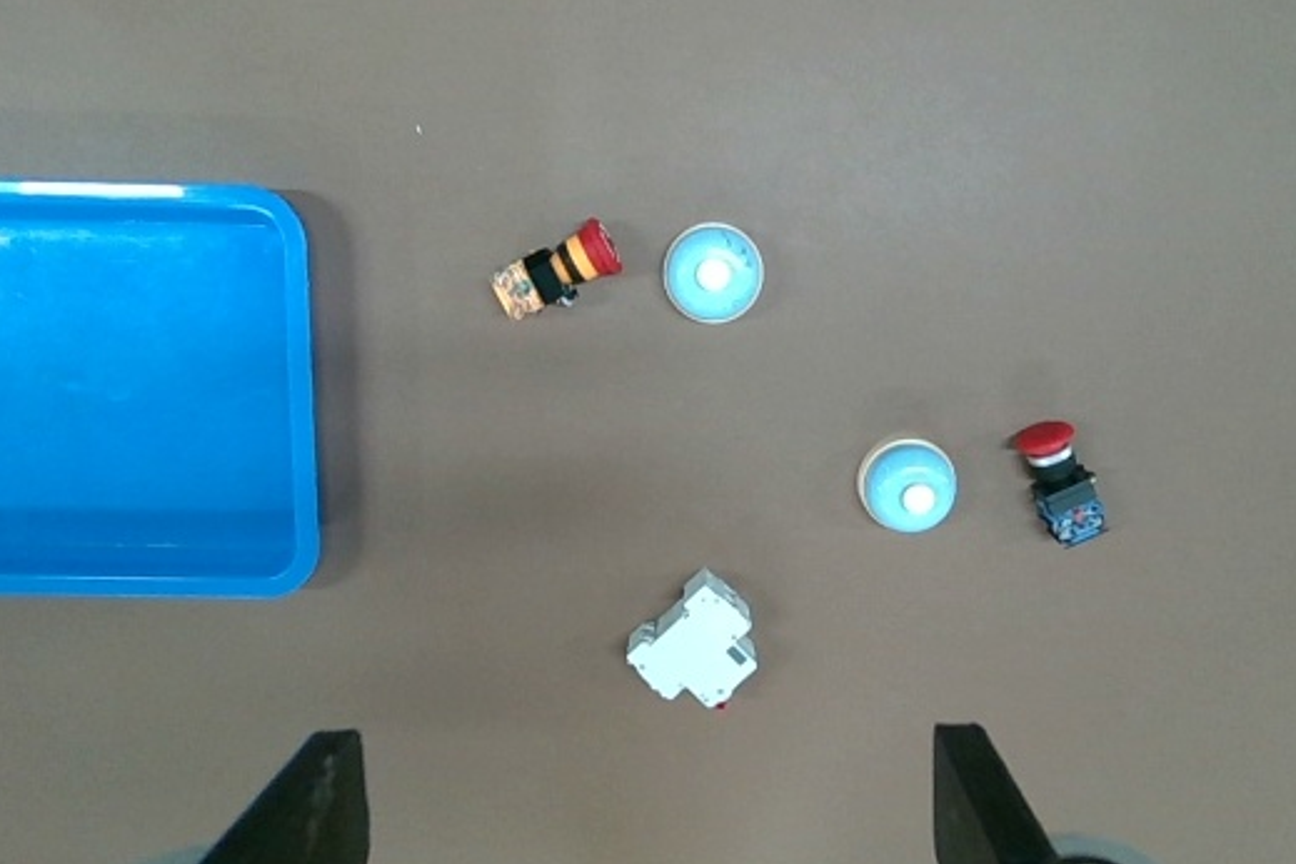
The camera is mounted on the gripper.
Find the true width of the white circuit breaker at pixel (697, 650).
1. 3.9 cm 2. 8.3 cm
2.

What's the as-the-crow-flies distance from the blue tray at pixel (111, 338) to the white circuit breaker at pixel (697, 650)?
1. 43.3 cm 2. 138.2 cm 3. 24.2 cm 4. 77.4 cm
1.

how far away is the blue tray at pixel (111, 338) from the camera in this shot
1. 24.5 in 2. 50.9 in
1.

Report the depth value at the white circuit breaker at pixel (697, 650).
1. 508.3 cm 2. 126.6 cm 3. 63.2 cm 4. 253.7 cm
3.

